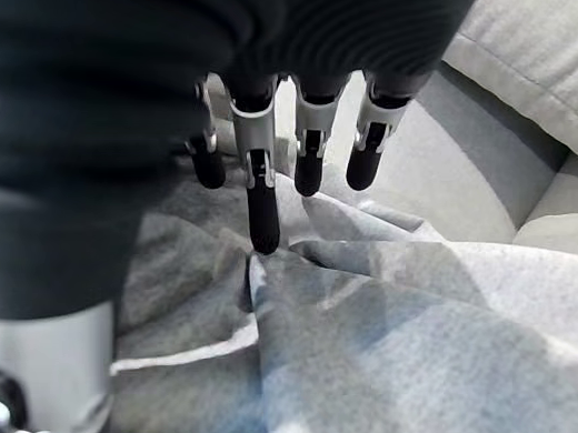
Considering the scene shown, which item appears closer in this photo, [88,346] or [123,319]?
[88,346]

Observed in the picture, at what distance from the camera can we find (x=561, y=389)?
0.10 metres

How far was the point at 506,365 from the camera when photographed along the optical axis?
11.1cm

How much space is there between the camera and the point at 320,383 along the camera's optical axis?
0.10 meters

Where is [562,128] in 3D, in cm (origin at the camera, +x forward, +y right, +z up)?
(32.3, 24.1, 7.7)

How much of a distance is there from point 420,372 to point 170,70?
11.1 centimetres

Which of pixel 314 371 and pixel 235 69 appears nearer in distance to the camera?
pixel 235 69

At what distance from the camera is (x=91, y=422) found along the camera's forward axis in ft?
0.22

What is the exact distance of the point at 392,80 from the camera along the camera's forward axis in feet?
0.32

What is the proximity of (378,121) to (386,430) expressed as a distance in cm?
10.6

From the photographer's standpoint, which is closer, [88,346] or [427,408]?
[88,346]

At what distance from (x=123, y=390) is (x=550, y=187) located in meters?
0.45

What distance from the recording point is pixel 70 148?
0.158ft

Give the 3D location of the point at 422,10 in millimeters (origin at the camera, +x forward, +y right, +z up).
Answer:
(68, 24, 37)

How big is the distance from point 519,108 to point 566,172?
11.5 centimetres

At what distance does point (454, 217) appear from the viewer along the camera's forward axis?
357 millimetres

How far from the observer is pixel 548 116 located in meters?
0.33
